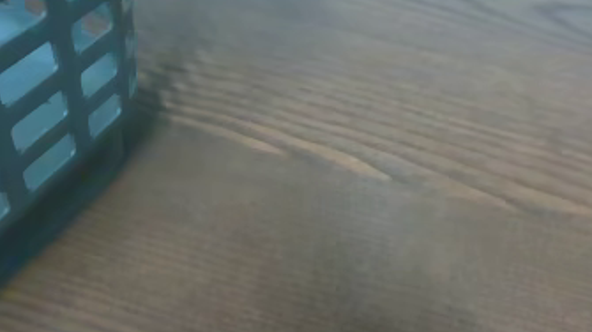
### How far from the surface at (371, 32) is the surface at (380, 170) (cm)?
14.2 centimeters

### camera distance: the surface at (380, 170) less than the surface at (371, 32)?
yes

### Please determine whether the surface at (426, 285) is closer to the camera than the surface at (465, 25).
yes

### Can you tell how far the surface at (375, 269) is from the camera (cm)?
27.5 centimeters

### I want to know how far the surface at (465, 25) is from the surface at (426, 285). (Unit: cm)
24.8 centimeters

### The surface at (559, 140) closer than 20 centimeters to the lens?
no

### distance camera the surface at (273, 316)
(Unit: cm)
25.6 centimeters

